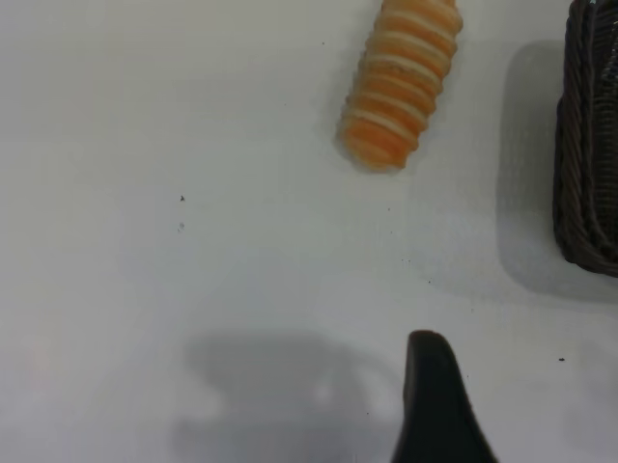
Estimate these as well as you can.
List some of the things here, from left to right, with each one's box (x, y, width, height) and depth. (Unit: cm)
1. spiral bread roll: [340, 0, 123, 170]; 41.8 cm
2. dark brown wicker basket: [553, 0, 65, 277]; 34.7 cm

